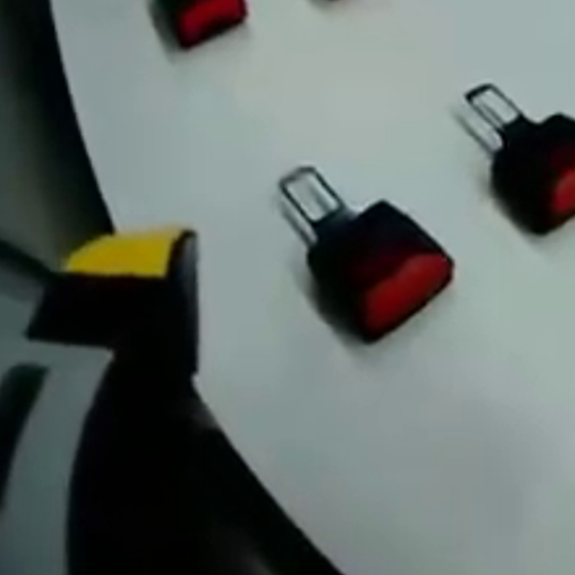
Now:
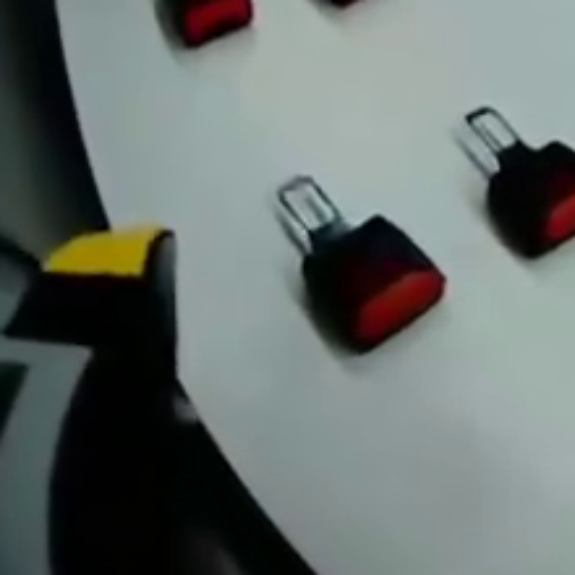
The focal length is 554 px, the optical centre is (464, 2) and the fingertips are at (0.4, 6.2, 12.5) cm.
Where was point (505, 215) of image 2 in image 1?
[511, 192]
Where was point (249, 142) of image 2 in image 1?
[249, 136]
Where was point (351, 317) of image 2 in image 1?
[359, 306]
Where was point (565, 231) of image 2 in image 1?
[573, 205]
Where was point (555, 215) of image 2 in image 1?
[562, 189]
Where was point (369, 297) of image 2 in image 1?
[377, 284]
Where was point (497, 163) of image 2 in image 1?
[500, 139]
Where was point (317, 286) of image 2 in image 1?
[323, 275]
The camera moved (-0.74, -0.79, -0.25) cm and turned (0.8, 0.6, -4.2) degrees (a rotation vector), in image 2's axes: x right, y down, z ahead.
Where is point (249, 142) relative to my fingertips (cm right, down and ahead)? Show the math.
Same point in image 1: (249, 136)
Lens distortion: significant, but it mostly cancels in the depth
Corrected for the turn = (249, 136) rotated by (-0.8, -0.6, 4.2) degrees = (232, 128)
Parallax in x = 232 - 249 = -17 px
Pixels from centre = 232 - 464 = -232 px
Depth = (focal length × move right - pixels from centre × move ahead) / parallax = (554 × (-0.74) - (-232) × (-0.25)) / (-17) = (-409.96 - 58) / (-17) = -467.96 / (-17) = 27.5 cm
Right of the camera ≈ -11.5 cm
Down from the camera ≈ 7.5 cm
Offset = (right, down, depth) - fingertips = (-11.5, 7.5, 27.5) - (0.4, 6.2, 12.5) = (-11.9, 1.3, 15.0) cm
Between the fingers? no
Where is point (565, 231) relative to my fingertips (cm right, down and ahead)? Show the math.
Same point in image 1: (573, 205)
Lens distortion: too large to triangulate
Depth ≈ 24.5 cm
Right of the camera ≈ 4.8 cm
Down from the camera ≈ 10.9 cm
Offset = (right, down, depth) - fingertips = (4.8, 10.9, 24.5) - (0.4, 6.2, 12.5) = (4.4, 4.7, 12.0) cm
Between the fingers? no
